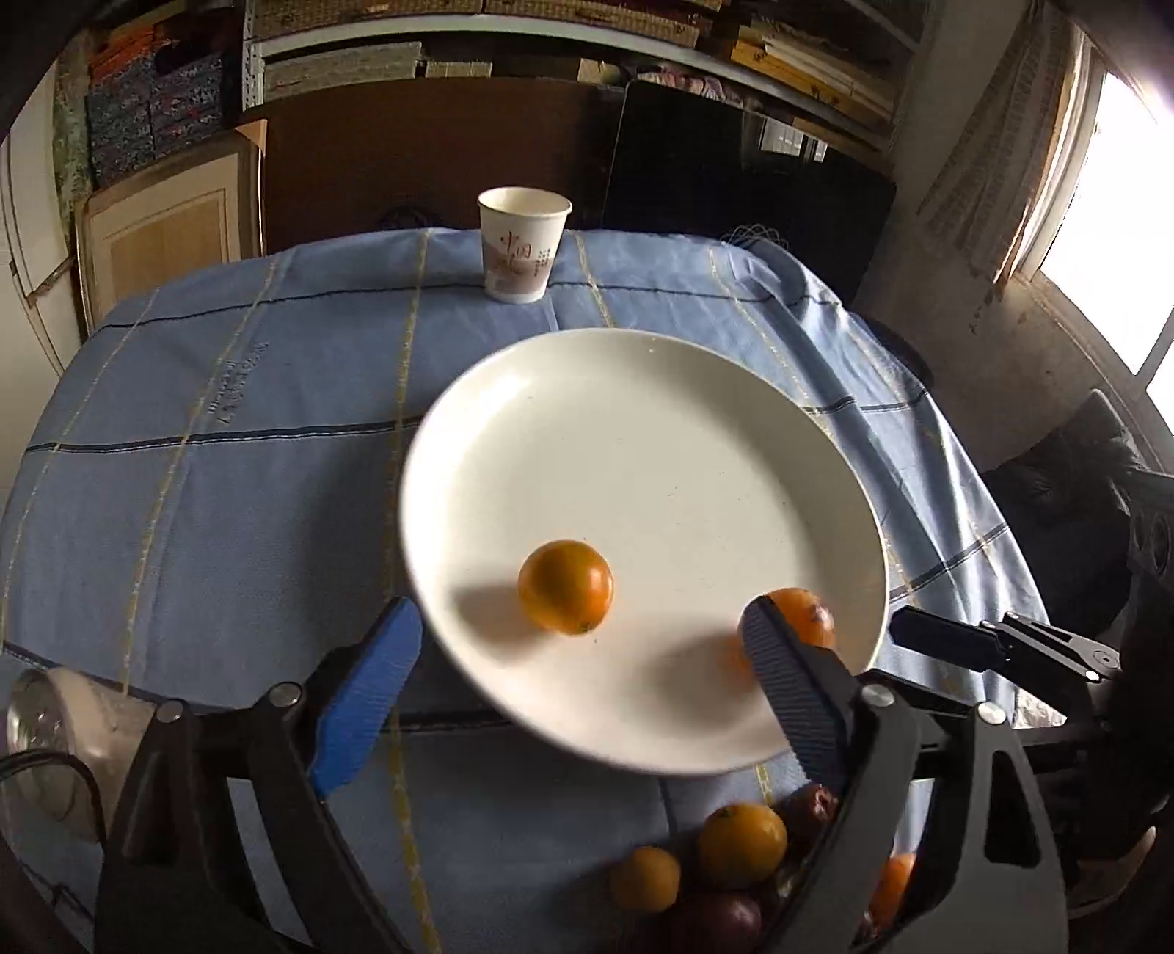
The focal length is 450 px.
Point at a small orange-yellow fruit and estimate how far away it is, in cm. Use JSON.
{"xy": [564, 581], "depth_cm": 16.1}
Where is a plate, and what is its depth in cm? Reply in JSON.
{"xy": [642, 445], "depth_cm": 26.4}
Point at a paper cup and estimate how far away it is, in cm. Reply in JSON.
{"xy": [523, 220], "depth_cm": 28.2}
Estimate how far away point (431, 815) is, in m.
0.135
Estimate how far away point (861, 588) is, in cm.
20.6
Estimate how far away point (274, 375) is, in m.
0.255
